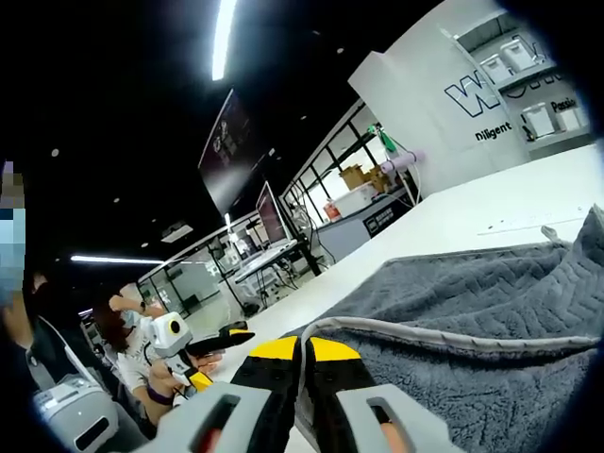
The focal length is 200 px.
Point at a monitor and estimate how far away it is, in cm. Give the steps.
Location: (271, 219)
Edges: (260, 192), (280, 239)
Apparent size = sqrt((280 - 260)^2 + (239 - 192)^2) = 51 px
Real size ≈ 23.2 cm
Distance = focal length * real size / apparent size = 200 * 23.2 / 51 = 91.0 cm
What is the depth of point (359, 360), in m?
0.076
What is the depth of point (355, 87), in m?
2.372
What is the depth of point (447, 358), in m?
0.116
